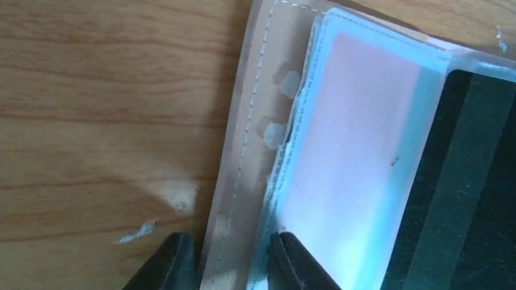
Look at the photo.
Input: i need the depth for the card holder at column 238, row 174
Report lengths in centimetres. A rough figure will do.
Output: ~9 cm
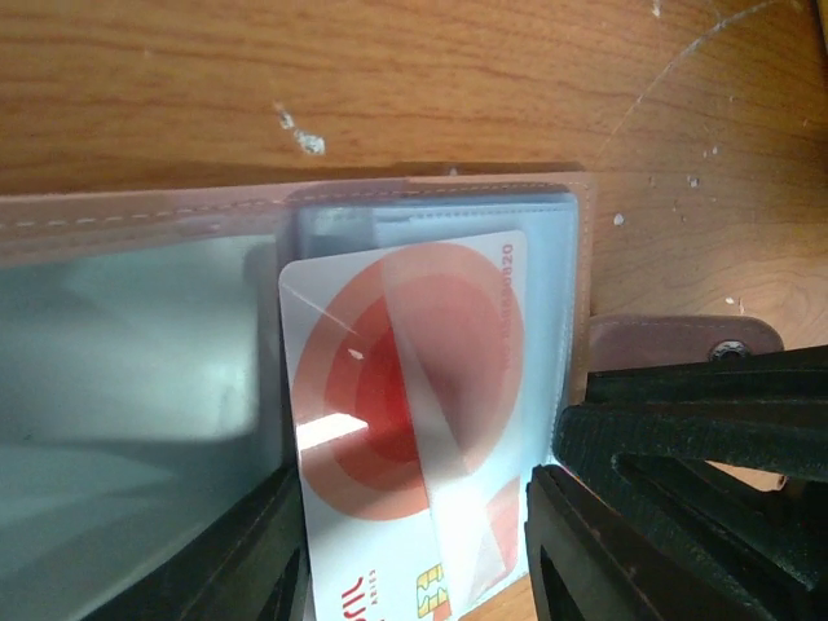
Input: i need the depth for the red credit card at column 401, row 388
Report lengths in centimetres. A rough figure will do.
Output: ~10 cm
